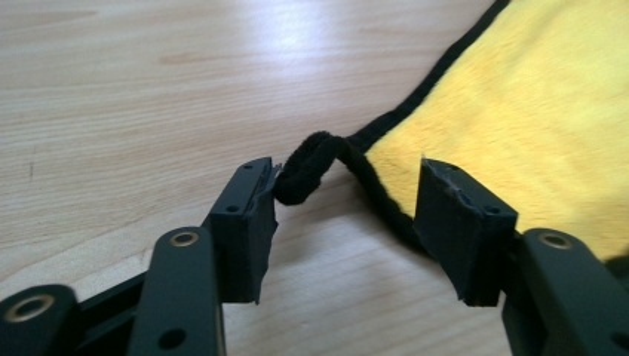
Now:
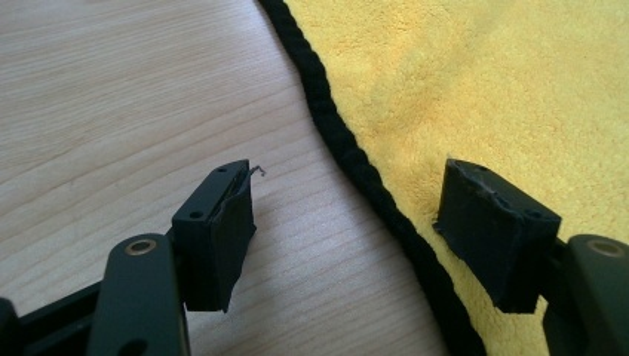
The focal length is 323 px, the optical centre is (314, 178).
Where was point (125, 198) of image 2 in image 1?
hidden
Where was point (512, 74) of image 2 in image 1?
[559, 193]
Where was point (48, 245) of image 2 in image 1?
hidden
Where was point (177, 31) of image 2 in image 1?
[248, 105]
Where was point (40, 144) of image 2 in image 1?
[113, 208]
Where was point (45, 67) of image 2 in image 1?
[119, 125]
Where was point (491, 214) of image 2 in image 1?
on the gripper
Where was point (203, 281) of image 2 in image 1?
on the gripper
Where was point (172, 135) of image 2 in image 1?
hidden
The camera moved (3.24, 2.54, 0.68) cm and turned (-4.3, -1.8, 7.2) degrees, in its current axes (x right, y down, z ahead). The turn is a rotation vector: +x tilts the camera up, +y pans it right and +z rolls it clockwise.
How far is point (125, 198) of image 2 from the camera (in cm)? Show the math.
Same point in image 1: hidden, so can't triangulate
Depth by eye ≈ 11.5 cm
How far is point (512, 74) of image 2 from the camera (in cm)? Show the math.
Same point in image 1: (559, 193)
Lens distortion: small
Corrected for the turn = (559, 193) rotated by (4.3, 1.8, -7.2) degrees = (575, 137)
Shift in x = 575 - 512 = 63 px
Pixels from centre = 575 - 314 = 261 px
Depth = (focal length · move right - pixels from centre · move ahead) / shift = (323 · 3.24 - 261 · 0.68) / 63 = (1046.52 - 177.48) / 63 = 869.04 / 63 = 13.8 cm
